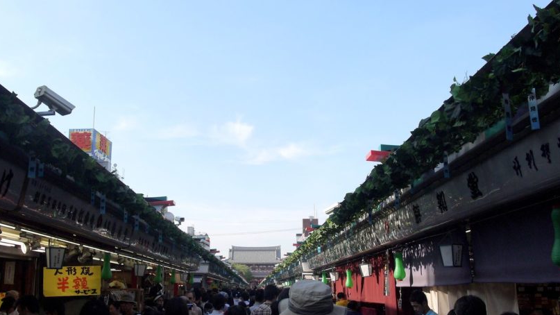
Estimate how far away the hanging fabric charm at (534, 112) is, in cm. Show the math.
Endpoints: (531, 91), (536, 130)
Actual size ~ 31.1 cm
Size in pixels = sqrt((536 - 531)**2 + (130 - 91)**2) = 39 px
Focal length ~ 530 px
Distance = focal length * actual size / size in pixels = 530 * 31.1 / 39 = 422.6 cm
